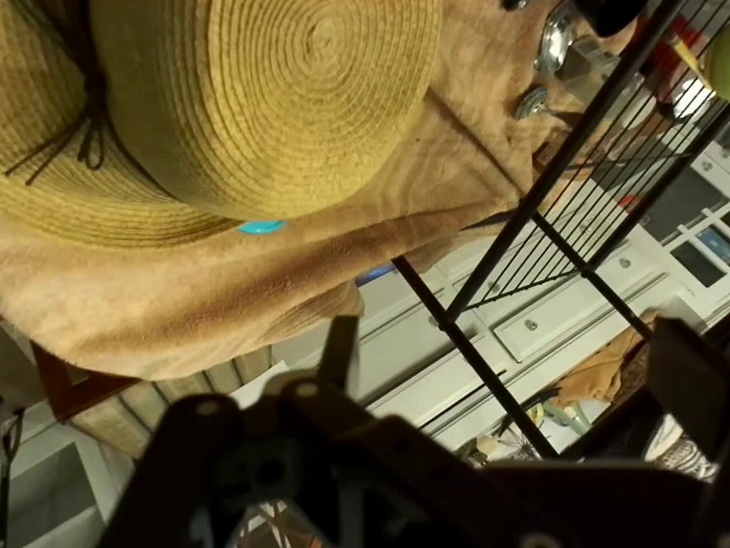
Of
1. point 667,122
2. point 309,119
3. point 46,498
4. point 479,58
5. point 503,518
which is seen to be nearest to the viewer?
point 503,518

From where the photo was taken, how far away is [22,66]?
263mm

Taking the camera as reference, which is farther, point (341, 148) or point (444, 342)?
point (444, 342)

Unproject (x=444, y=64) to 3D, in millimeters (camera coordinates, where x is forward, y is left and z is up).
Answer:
(456, -66, 172)

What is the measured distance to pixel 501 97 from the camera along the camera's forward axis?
1.814ft

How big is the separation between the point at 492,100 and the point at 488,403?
1.29 m

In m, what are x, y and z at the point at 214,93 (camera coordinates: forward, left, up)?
(0.219, 0.058, 0.069)

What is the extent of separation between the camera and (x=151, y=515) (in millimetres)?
84

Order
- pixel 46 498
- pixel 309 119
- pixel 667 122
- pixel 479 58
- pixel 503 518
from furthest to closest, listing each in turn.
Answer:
pixel 46 498 → pixel 667 122 → pixel 479 58 → pixel 309 119 → pixel 503 518

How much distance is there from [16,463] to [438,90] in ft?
5.88

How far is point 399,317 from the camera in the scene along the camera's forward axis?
180.9 centimetres

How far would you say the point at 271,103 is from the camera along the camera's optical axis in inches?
9.50

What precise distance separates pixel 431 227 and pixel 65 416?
0.93 m

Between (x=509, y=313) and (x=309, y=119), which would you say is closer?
(x=309, y=119)

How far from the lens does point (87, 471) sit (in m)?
1.68

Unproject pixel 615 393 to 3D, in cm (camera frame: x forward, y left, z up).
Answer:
(178.9, -82.5, -39.2)

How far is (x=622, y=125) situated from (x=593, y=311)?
1.36m

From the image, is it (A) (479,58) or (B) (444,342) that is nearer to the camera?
(A) (479,58)

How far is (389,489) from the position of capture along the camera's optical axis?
8.4 cm

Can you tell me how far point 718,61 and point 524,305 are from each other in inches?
57.14

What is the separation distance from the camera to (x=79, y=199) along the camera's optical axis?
333 millimetres

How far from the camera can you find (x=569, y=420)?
188.4 centimetres

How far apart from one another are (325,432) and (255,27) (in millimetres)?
179
